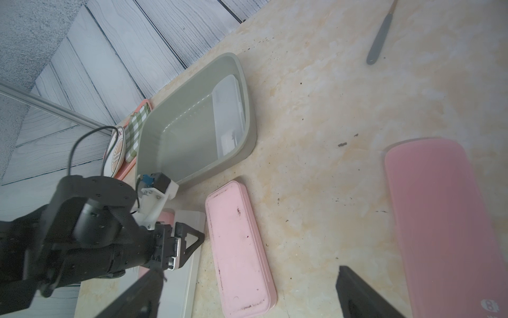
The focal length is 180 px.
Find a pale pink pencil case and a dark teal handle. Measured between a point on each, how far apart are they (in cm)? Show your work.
Pale pink pencil case: at (247, 292), depth ≈ 26.5 cm
Dark teal handle: at (378, 43), depth ≈ 28.9 cm
Offset in the image plane ≈ 41.8 cm
Depth offset = 28.9 - 26.5 = 2.4 cm
Straight-line distance = √(offset in the image plane² + depth offset²) = √(41.8² + 2.4²) = 41.9 cm
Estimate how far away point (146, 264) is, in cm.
28.6
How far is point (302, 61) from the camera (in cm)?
35.7
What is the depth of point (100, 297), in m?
0.487
